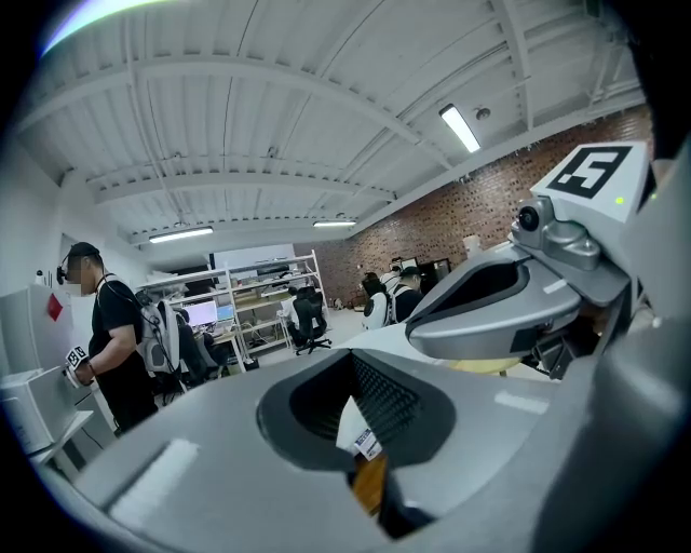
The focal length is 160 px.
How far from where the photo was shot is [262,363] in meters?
2.323

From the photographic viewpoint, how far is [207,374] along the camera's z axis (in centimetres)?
116.2

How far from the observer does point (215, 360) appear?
4.449ft
